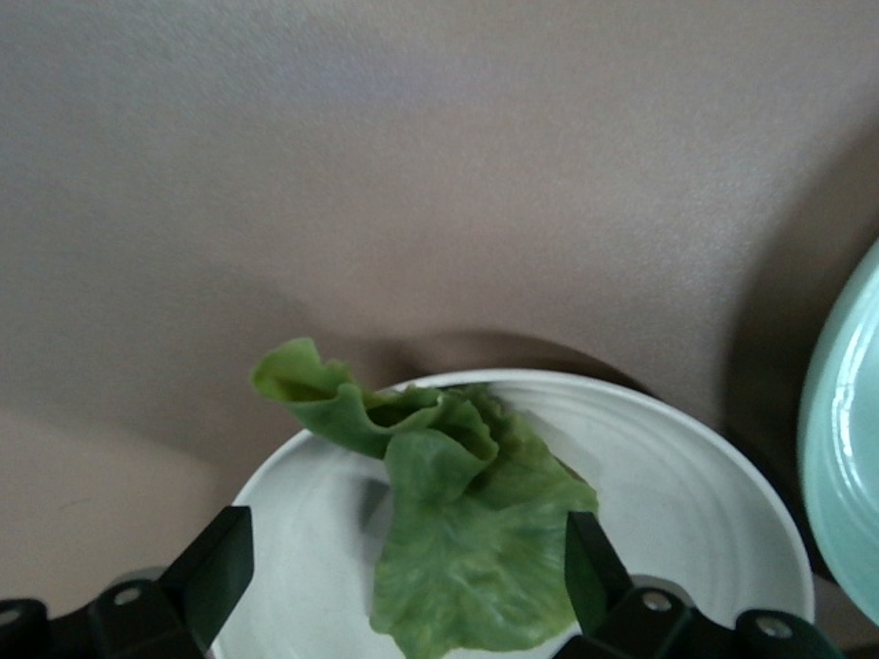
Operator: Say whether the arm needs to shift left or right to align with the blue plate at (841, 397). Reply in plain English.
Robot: Pretty sure it's right.
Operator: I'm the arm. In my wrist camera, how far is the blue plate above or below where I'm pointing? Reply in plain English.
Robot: 5cm up relative to the gripper axis.
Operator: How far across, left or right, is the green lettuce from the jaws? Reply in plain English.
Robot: 2cm to the right, more or less.
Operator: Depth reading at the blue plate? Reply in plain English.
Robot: I'd estimate 15cm.
